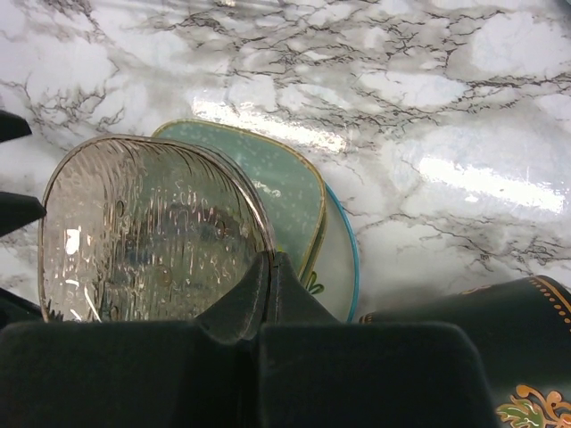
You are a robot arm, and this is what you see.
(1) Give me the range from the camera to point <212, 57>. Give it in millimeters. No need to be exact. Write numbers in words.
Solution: two hundred ninety-five millimetres
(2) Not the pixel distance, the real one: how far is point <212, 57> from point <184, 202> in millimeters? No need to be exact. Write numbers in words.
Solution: one hundred sixty-eight millimetres
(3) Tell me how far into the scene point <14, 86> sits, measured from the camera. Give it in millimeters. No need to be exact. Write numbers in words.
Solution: three hundred forty-nine millimetres
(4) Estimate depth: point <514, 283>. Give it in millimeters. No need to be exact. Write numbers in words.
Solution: two hundred two millimetres
